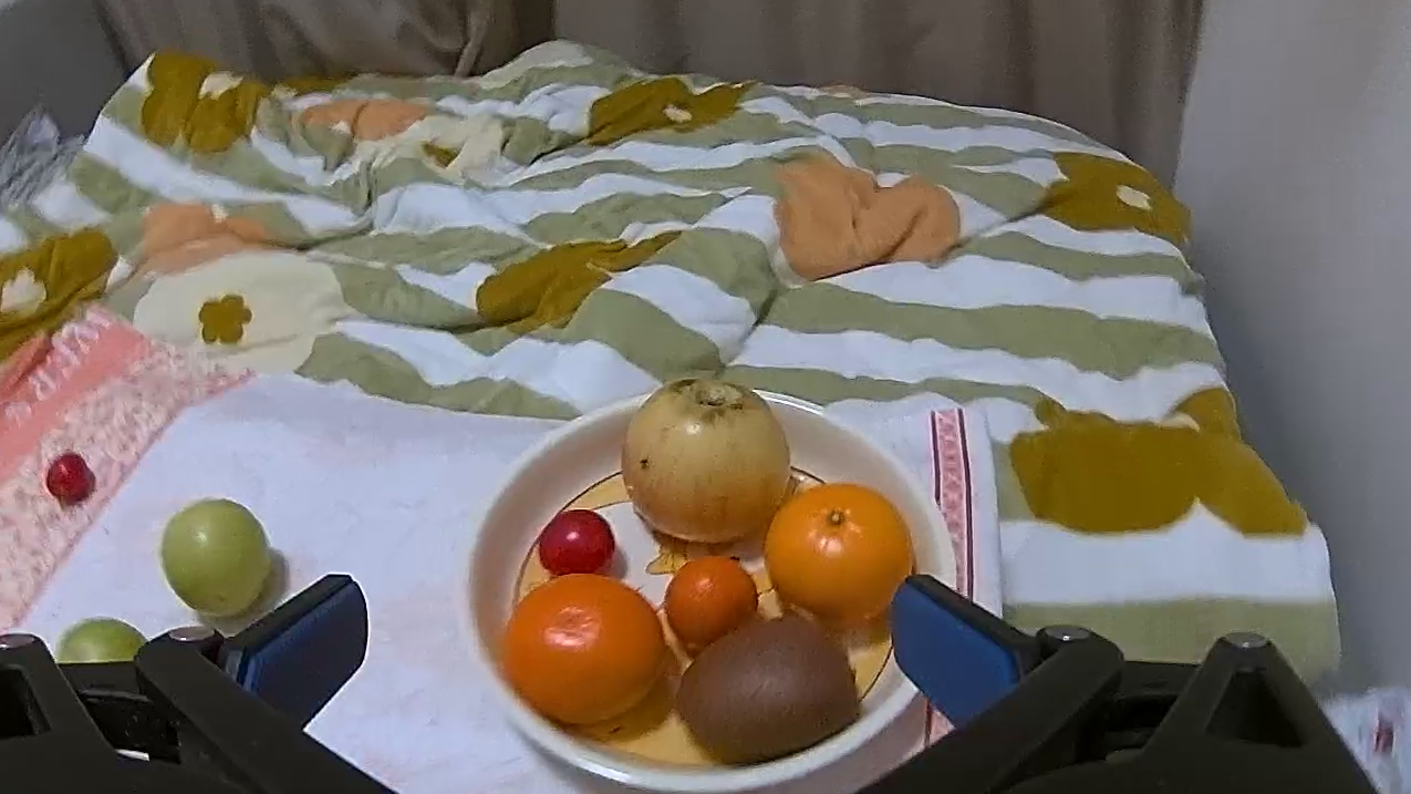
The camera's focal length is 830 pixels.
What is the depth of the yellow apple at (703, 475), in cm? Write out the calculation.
Physical size ≈ 7.1 cm
Edges: (682, 544), (733, 384)
Size in the image = √((733 − 682)² + (544 − 384)²) = 168 px
Depth = focal length × physical size ÷ size in the image = 830 × 7.1 ÷ 168 = 35.1 cm
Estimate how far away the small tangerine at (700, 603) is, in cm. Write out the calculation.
Physical size ≈ 3.6 cm
Edges: (668, 624), (748, 572)
Size in the image = √((748 − 668)² + (624 − 572)²) = 95 px
Depth = focal length × physical size ÷ size in the image = 830 × 3.6 ÷ 95 = 31.5 cm
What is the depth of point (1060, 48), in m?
1.180
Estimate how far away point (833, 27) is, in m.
1.274
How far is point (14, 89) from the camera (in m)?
1.245
